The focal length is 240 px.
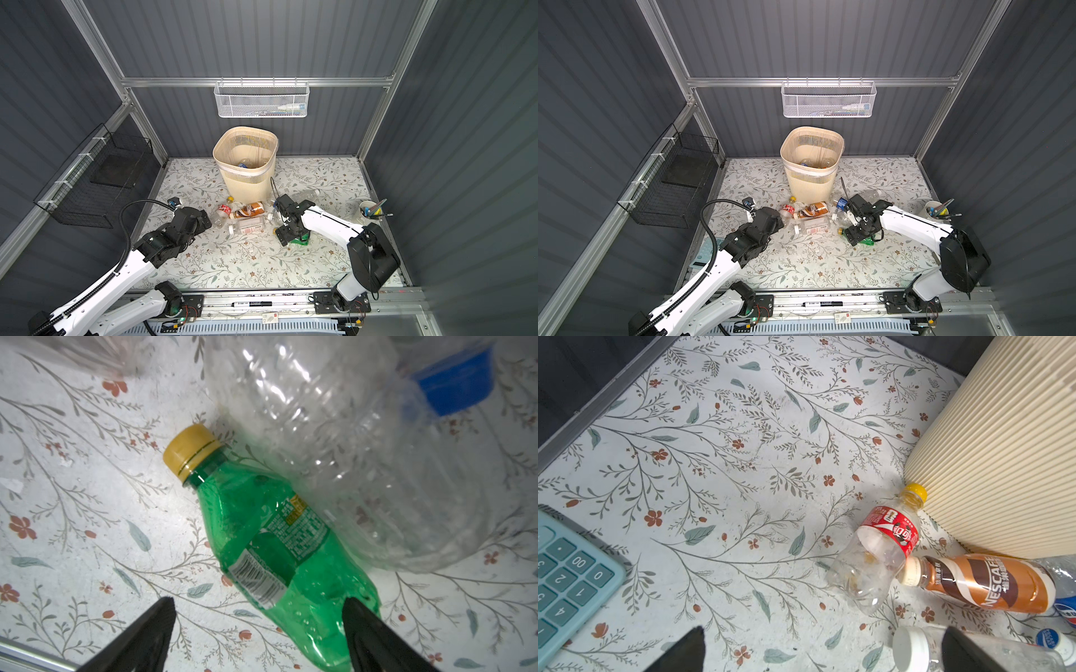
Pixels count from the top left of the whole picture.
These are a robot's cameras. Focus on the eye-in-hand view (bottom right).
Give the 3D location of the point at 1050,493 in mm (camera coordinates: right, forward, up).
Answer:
(210, 192, 9)

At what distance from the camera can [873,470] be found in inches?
13.37

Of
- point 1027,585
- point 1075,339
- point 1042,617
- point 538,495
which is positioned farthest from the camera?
point 1042,617

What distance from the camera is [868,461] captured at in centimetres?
34.4

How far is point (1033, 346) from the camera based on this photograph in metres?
0.16

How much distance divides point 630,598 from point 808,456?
0.24 m

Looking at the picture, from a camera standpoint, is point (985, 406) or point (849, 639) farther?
point (849, 639)

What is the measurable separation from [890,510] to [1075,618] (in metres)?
0.27

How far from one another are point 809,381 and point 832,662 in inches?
14.27

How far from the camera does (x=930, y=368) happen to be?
44.4 centimetres

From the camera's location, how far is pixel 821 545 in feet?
0.95

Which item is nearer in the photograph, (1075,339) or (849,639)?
(1075,339)

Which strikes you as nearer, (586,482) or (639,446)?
(586,482)

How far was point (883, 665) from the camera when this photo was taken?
0.823 feet

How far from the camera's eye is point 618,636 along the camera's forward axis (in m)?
0.23

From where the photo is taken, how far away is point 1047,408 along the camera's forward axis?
0.532 ft

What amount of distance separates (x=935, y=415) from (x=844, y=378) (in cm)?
17.0

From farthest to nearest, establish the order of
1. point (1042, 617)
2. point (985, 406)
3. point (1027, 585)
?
point (1042, 617) > point (1027, 585) > point (985, 406)

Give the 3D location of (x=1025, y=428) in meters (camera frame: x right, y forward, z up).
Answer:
(0.175, 0.179, 0.057)

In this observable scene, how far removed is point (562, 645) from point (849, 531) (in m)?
0.28

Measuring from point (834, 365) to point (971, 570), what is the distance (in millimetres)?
352

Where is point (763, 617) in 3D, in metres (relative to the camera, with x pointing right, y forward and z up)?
(-0.044, 0.252, -0.111)

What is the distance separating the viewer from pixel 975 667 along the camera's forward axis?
0.232 feet
